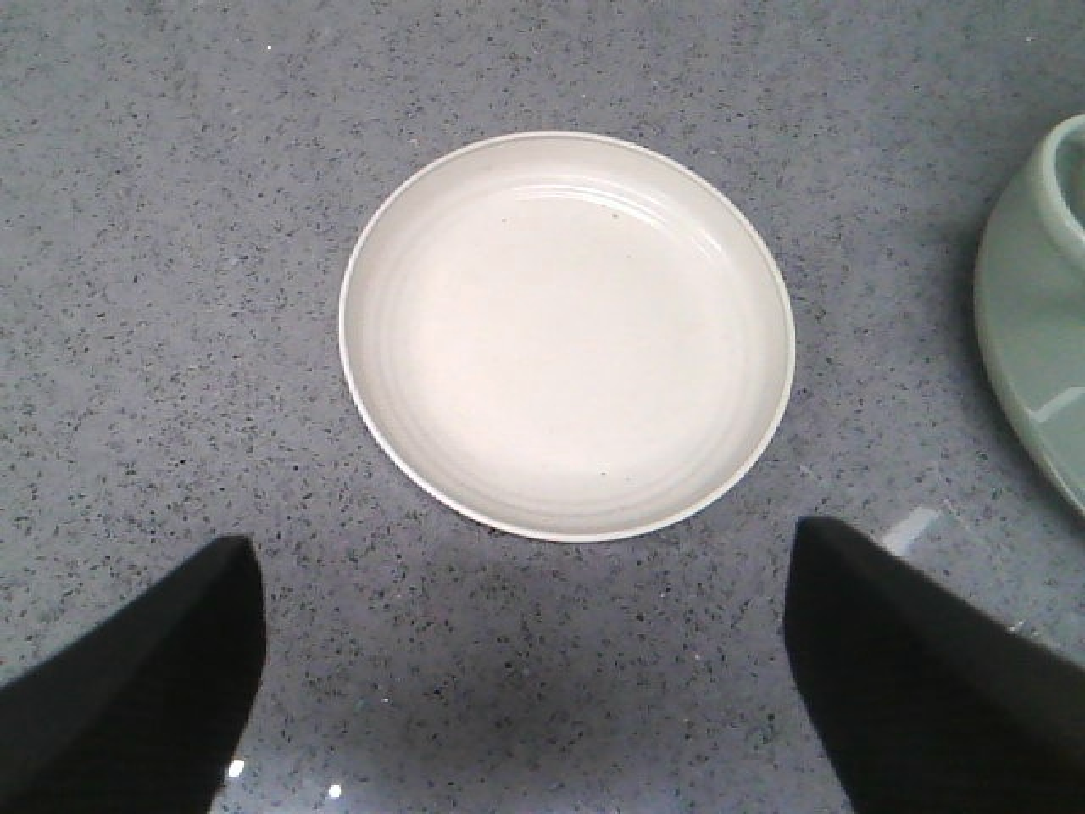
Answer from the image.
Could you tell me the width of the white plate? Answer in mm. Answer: 193
